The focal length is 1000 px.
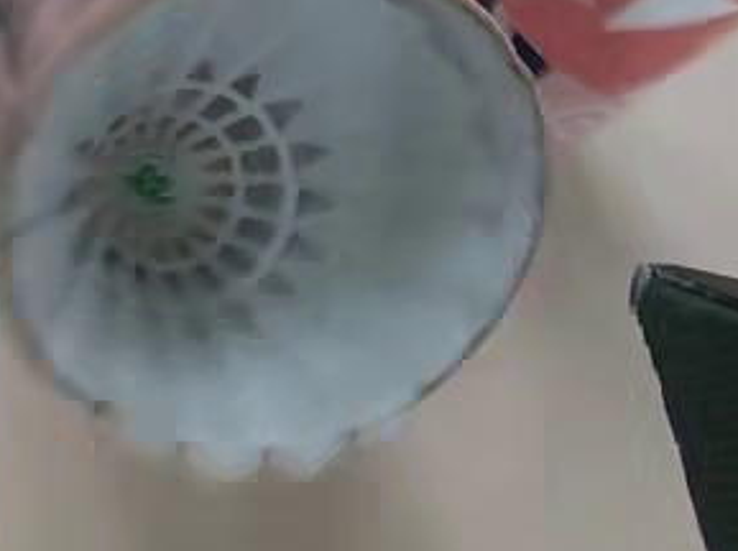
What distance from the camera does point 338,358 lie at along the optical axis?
144mm

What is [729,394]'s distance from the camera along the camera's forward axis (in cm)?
9.2

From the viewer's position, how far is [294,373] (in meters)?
0.14

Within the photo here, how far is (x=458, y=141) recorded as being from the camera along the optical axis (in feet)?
0.45

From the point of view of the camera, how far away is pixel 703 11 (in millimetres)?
250

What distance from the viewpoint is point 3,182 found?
0.353 feet

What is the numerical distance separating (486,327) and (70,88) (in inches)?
2.57

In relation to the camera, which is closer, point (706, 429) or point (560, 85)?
point (706, 429)

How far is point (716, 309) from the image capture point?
0.09 m

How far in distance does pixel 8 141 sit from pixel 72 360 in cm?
3.1

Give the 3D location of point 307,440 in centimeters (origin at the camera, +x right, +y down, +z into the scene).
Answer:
(-0.9, 2.2, 13.6)

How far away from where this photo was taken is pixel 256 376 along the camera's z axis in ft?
0.46

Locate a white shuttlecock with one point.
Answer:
(164, 184)

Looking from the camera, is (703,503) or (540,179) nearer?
(703,503)

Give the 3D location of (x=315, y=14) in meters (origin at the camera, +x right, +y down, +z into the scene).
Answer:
(-0.007, -0.032, 0.120)

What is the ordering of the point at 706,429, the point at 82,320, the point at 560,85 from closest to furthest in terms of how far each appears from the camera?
the point at 706,429
the point at 82,320
the point at 560,85

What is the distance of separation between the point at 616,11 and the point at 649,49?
14mm
